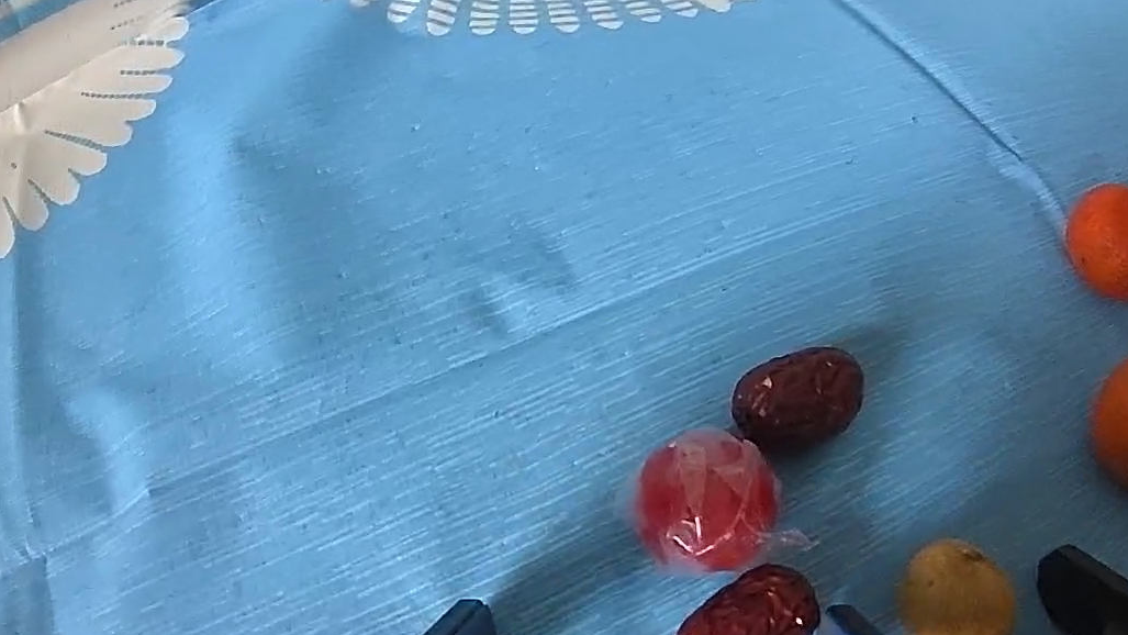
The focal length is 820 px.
Question: Horizontally, relative to the blue cloth seen at (355, 352), is the yellow fruit seen at (956, 599) left or right in the picture?
Answer: right

Question: The wrapped red fruit seen at (708, 502) wider than 0.5 inches?
Answer: Yes

Question: Which side of the image should the dark date move toward to become horizontally centred?
Answer: left

Question: Fingers open to 0.4 inches. Is the dark date narrow enough for them?
Answer: No

Question: left or right: which way does the wrapped red fruit seen at (708, 502) go to reach the blue cloth seen at (355, 352)?
Answer: left

Question: Against the wrapped red fruit seen at (708, 502), is the dark date down or up in the picture?
Answer: up

Question: If the robot picked up the yellow fruit seen at (956, 599) and carried it over to the wrapped red fruit seen at (708, 502), would it move up or down in the image?
Answer: up

Question: In screen terms, is the wrapped red fruit seen at (708, 502) up or down from the blue cloth seen at (355, 352)?
Answer: down

